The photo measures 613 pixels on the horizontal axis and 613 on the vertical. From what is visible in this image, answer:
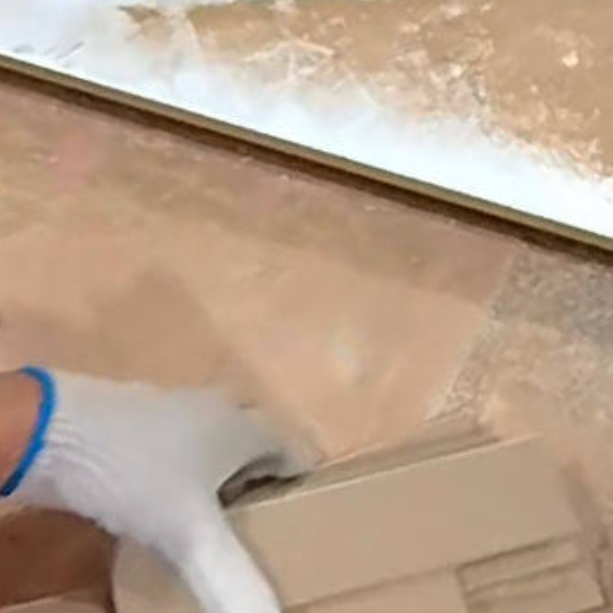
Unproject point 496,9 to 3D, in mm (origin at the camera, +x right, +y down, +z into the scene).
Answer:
(107, -167, 588)

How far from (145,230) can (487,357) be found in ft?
0.648

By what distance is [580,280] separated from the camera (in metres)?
0.588

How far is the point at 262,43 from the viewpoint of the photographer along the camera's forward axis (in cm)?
56.8

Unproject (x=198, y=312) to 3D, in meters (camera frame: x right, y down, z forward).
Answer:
(-0.057, 0.003, 0.558)

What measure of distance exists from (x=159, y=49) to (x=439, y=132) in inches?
6.22

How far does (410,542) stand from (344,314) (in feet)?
0.472

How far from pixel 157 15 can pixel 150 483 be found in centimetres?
28.0

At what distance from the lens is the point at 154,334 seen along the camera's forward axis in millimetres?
544

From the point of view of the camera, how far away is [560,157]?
552mm

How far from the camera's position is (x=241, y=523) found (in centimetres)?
45.6

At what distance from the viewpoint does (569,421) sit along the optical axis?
565 mm

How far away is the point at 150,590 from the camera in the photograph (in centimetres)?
44.2

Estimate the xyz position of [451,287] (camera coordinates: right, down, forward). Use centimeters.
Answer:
(7.9, -1.1, 58.3)

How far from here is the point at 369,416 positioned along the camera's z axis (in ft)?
1.829

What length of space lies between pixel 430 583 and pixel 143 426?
0.143 meters

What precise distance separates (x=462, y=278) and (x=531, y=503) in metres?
0.151

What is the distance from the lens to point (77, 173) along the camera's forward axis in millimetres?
598
